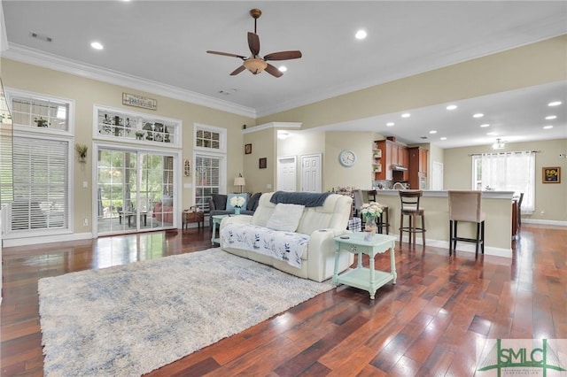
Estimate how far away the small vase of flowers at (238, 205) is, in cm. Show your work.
Opposite edges: (238, 195), (238, 214)
Actual size ≈ 35.0 cm
Apparent size = 214 - 195 = 19 px
Focal length ≈ 270 px
Distance = focal length × actual size / apparent size = 270 × 35.0 / 19 = 497.4 cm
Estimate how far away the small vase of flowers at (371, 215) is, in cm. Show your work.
Opposite edges: (372, 201), (372, 233)
Actual size ≈ 35.2 cm
Apparent size = 233 - 201 = 32 px
Distance = focal length × actual size / apparent size = 270 × 35.2 / 32 = 297.0 cm
